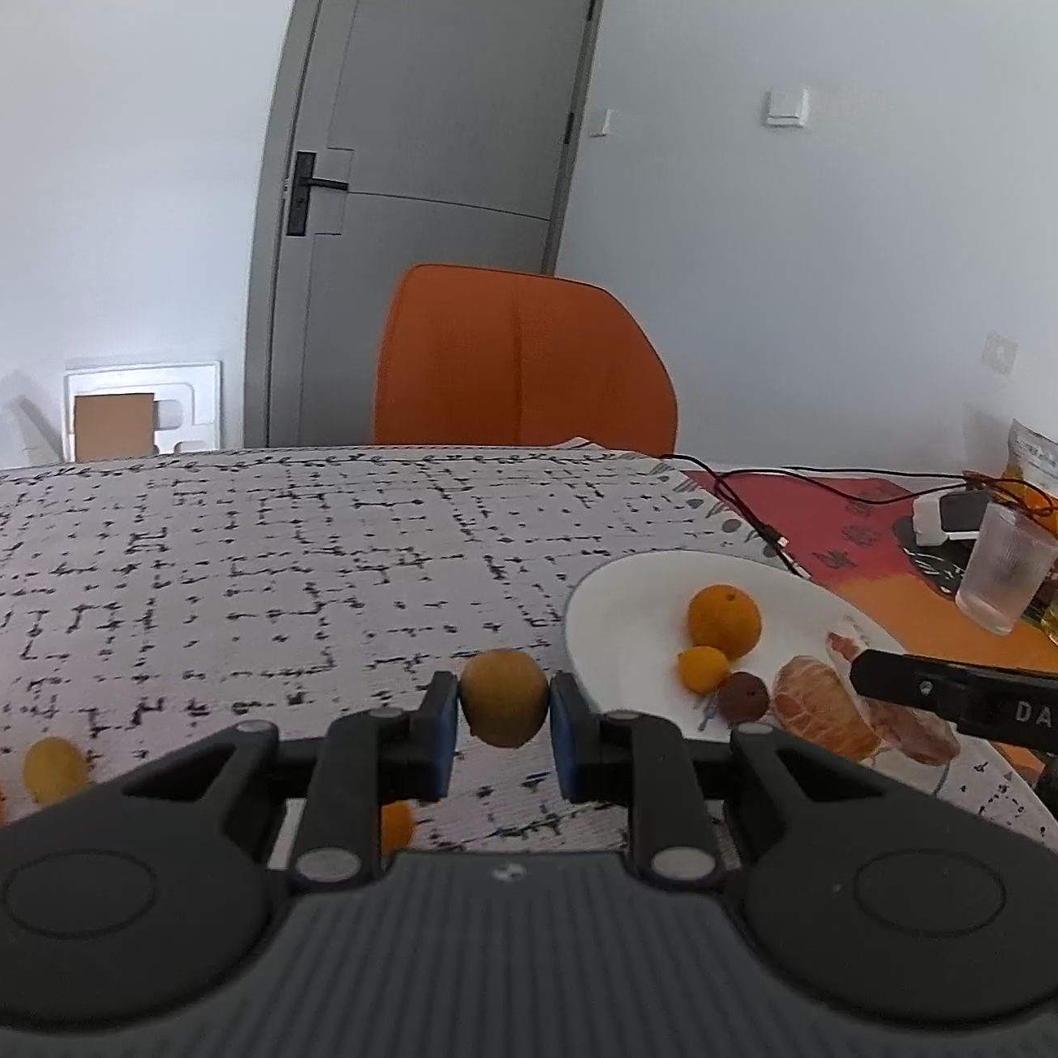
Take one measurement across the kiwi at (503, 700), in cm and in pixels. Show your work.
Actual size ≈ 2.3 cm
Edges: (503, 649), (503, 747)
Size in the image = 747 - 649 = 98 px
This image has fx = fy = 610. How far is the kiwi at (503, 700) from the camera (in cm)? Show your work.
Depth = focal length × actual size / size in the image = 610 × 2.3 / 98 = 14.3 cm
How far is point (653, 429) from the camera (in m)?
0.87
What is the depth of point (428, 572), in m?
0.35
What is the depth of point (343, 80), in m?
1.20
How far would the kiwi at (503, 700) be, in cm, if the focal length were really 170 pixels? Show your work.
Depth = focal length × actual size / size in the image = 170 × 2.3 / 98 = 4.0 cm
